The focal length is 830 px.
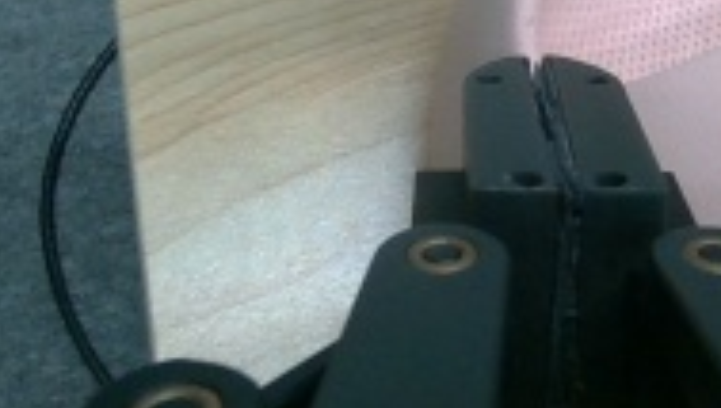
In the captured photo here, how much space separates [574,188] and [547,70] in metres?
0.03

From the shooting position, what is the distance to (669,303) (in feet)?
0.22

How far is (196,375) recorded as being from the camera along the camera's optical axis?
68 millimetres

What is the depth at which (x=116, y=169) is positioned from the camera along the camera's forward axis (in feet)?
2.76

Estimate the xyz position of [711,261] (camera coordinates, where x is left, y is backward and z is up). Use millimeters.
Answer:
(-32, -72, -5)

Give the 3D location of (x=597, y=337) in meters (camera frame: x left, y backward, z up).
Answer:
(-0.024, -0.082, -0.013)

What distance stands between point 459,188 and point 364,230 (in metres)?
0.06

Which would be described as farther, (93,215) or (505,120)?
(93,215)

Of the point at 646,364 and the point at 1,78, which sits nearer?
the point at 646,364

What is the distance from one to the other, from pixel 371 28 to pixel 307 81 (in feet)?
0.06

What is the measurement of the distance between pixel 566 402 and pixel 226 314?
0.231 feet

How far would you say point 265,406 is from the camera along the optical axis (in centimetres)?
6.6

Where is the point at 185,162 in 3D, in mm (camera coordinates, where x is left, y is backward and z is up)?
(30, -149, 8)

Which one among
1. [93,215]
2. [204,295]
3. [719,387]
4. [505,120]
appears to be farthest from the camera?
[93,215]

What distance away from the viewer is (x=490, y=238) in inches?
3.02

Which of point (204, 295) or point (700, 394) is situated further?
point (204, 295)

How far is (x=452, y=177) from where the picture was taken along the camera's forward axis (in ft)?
0.30

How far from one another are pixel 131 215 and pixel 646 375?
2.576 feet

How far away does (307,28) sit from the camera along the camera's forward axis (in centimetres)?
15.9

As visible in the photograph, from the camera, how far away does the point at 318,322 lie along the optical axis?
140mm

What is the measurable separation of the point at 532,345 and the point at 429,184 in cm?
2.1

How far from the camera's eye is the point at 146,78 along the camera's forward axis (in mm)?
154

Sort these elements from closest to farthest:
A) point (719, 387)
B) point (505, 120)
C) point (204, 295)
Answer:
point (719, 387)
point (505, 120)
point (204, 295)
